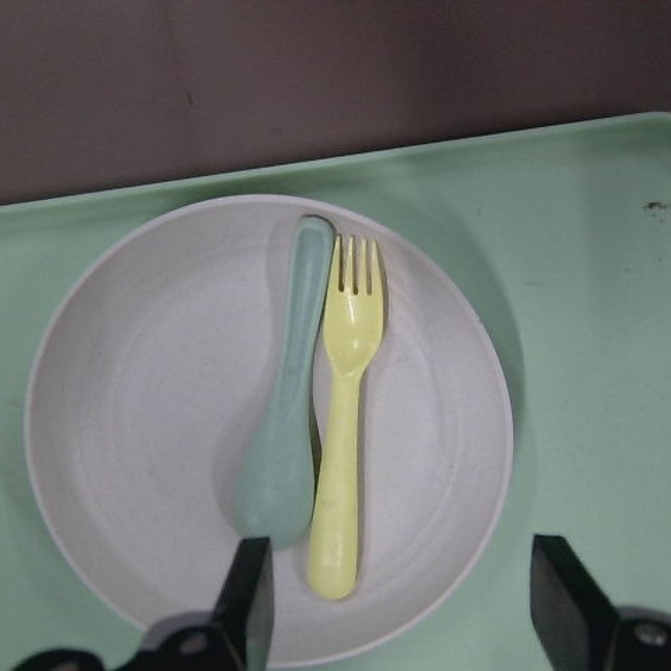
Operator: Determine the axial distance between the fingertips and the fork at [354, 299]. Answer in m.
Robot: 0.11 m.
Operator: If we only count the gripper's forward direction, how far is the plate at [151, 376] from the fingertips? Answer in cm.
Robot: 12 cm.
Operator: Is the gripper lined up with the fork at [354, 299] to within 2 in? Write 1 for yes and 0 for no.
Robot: 0
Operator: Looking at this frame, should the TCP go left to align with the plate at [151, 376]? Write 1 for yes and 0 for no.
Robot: 1
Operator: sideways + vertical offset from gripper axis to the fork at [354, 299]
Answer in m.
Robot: Left 0.01 m, then up 0.06 m.
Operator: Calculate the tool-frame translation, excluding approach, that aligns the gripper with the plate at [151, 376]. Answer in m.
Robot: Left 0.10 m, then up 0.03 m.
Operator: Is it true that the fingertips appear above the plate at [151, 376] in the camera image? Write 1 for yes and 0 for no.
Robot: 0.
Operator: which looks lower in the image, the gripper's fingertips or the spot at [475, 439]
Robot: The gripper's fingertips.
